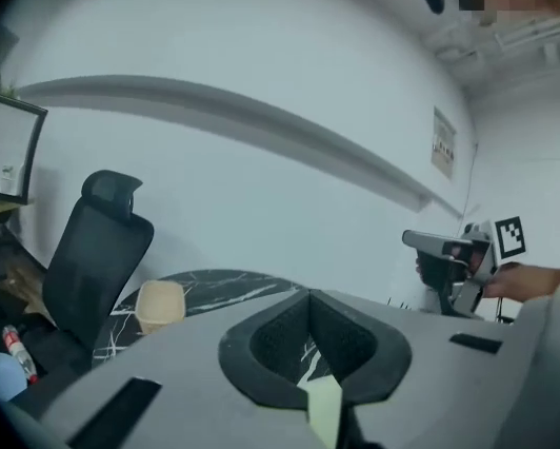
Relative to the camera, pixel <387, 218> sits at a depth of 36.9 in.
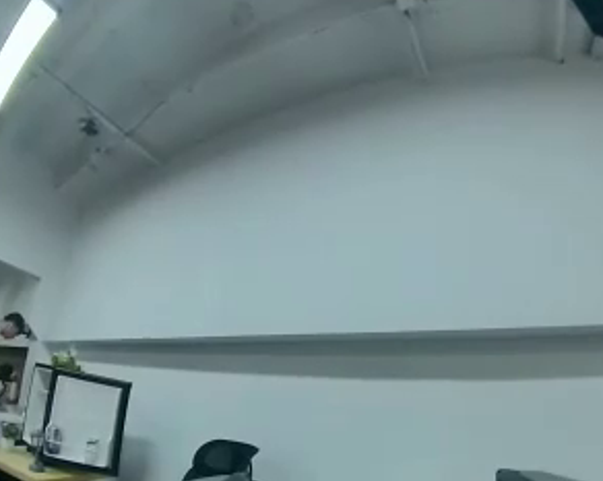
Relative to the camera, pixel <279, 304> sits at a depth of 54.2 in.
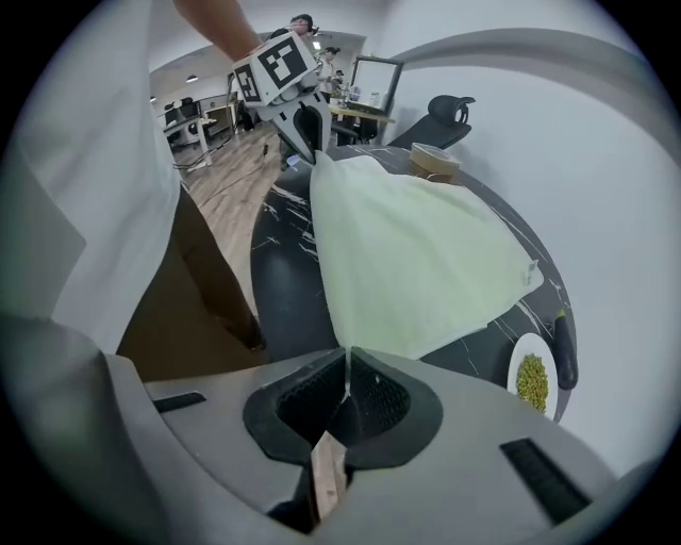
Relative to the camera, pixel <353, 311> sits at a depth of 5.4 in.
